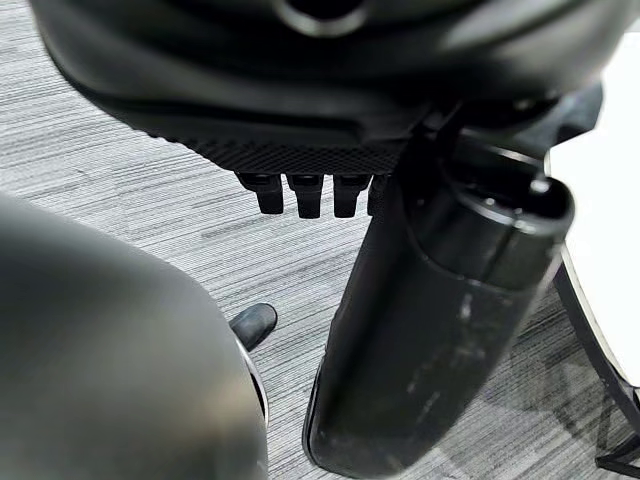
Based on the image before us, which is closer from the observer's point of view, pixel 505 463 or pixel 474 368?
pixel 474 368

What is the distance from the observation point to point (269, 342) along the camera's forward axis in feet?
1.960

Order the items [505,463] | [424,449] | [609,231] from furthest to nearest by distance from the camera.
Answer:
1. [505,463]
2. [609,231]
3. [424,449]

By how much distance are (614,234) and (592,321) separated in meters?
0.112

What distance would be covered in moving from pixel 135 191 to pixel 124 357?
0.666 m

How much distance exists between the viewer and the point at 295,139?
0.062 m

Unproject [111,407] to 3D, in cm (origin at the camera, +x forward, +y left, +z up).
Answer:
(8.1, 5.9, -4.1)

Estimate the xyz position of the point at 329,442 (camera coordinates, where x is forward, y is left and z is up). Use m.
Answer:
(0.080, 0.001, -0.050)

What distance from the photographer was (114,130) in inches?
26.11

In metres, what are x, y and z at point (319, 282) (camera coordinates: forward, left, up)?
(0.649, 0.031, -0.066)

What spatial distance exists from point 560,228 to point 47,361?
4.35 inches

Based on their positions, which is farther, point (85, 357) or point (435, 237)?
point (85, 357)

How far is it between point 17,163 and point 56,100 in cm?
16.4

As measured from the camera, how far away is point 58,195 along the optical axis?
602 millimetres

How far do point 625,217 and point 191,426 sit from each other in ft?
1.578

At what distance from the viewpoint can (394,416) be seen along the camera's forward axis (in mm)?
67

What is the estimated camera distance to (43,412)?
0.068 metres

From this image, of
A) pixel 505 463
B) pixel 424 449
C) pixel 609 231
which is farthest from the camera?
pixel 505 463

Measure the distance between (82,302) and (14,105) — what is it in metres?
0.882

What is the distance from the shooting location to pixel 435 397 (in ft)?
0.202

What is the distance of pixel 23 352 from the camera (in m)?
0.071

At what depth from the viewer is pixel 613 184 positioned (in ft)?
1.229

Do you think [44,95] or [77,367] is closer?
[77,367]
